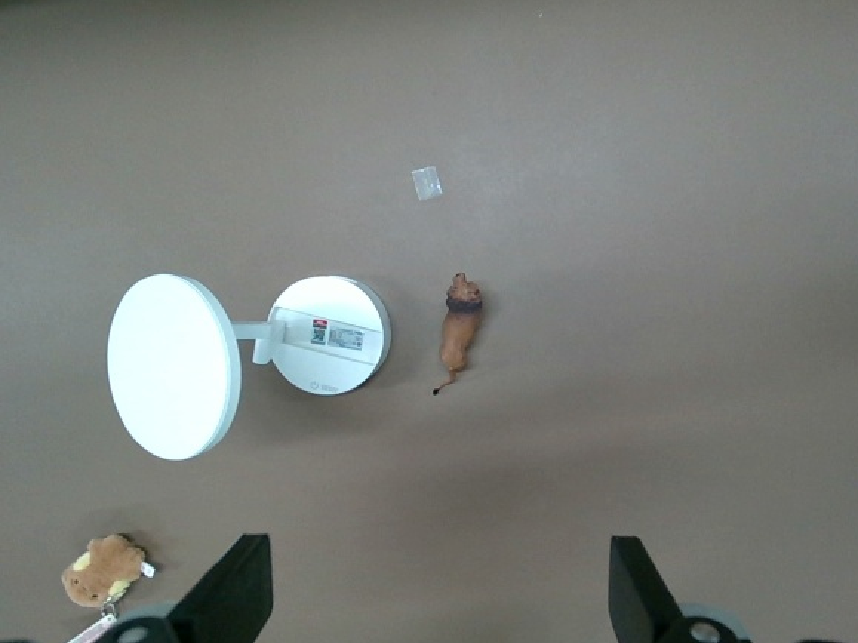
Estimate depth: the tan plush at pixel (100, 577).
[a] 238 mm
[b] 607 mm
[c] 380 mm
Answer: b
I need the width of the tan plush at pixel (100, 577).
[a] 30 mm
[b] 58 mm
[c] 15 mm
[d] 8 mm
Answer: b
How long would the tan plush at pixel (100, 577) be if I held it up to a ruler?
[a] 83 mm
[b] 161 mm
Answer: a
